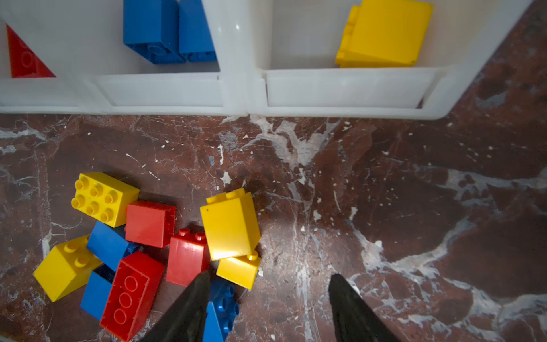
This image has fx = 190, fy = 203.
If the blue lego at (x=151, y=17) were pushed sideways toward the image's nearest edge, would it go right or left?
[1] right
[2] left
2
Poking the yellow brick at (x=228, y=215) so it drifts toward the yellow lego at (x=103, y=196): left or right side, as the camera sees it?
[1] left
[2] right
2
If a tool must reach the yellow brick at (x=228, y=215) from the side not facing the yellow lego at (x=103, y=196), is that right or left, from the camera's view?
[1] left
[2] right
2
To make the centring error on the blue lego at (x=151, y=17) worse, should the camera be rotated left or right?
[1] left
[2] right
2
